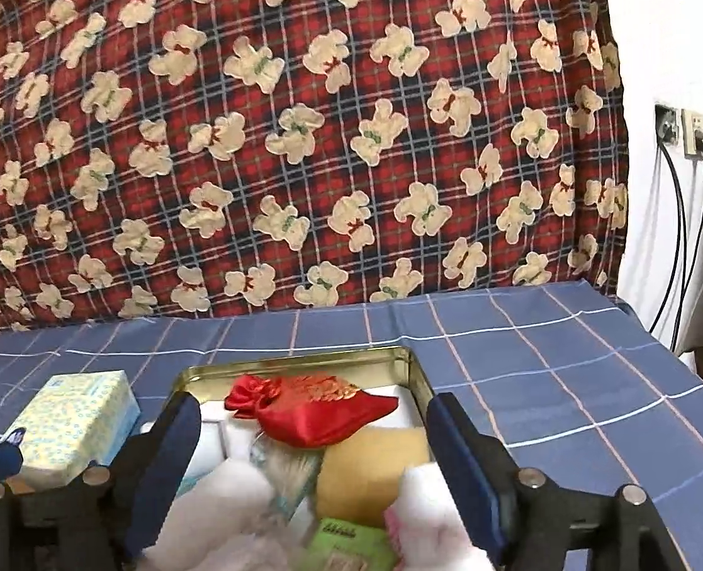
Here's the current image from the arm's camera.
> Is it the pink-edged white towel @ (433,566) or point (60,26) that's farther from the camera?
point (60,26)
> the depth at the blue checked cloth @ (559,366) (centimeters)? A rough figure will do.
approximately 35 centimeters
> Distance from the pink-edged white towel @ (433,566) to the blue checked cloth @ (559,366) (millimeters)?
approximately 288 millimeters
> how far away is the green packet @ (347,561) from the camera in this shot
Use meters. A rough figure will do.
approximately 0.16 meters
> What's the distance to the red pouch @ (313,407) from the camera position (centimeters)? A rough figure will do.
approximately 20 centimeters
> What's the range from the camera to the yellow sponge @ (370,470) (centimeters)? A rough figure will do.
approximately 20 centimeters
